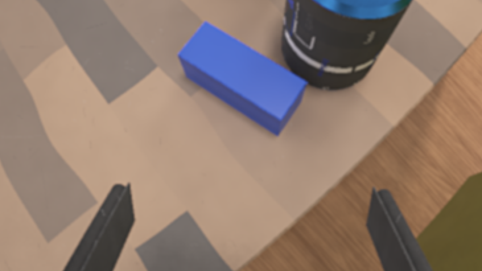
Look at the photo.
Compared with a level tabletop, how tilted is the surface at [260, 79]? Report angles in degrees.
0

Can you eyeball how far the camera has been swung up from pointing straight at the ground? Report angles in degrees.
15

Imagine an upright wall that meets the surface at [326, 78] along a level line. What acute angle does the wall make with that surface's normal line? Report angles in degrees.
90

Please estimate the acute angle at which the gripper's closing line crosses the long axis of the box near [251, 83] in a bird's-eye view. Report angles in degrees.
33

